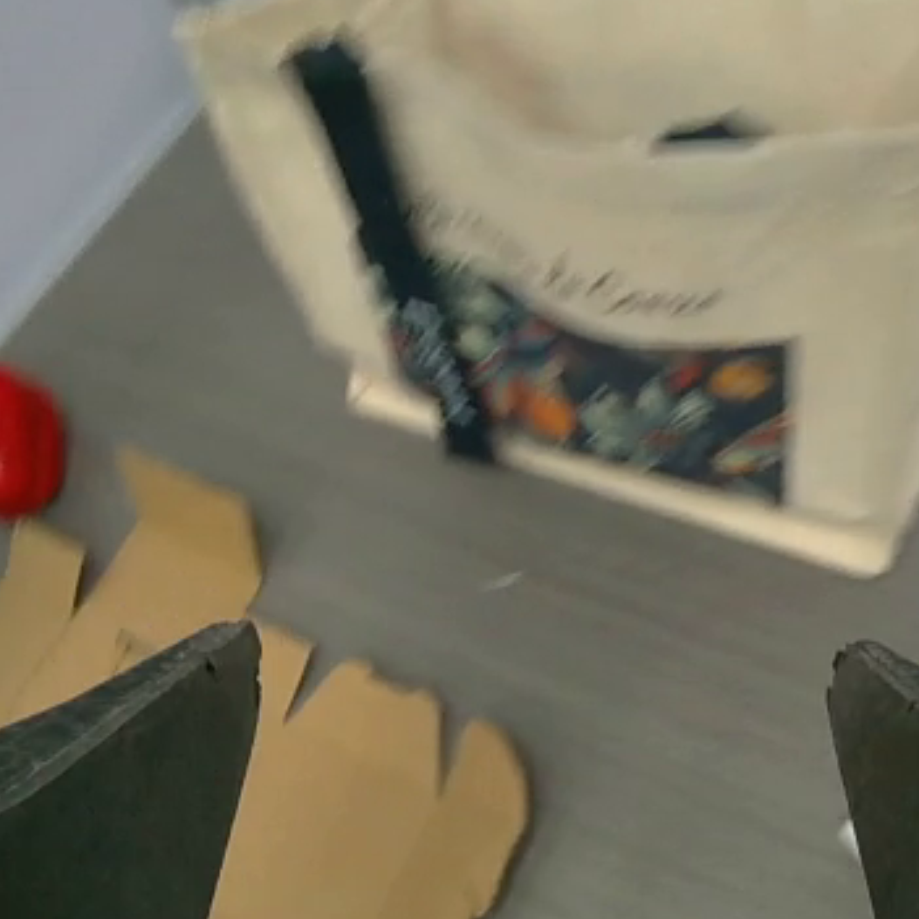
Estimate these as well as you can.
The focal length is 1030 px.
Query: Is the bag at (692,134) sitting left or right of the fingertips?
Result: right
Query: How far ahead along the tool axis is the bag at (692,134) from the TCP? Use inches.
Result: 10.2 in
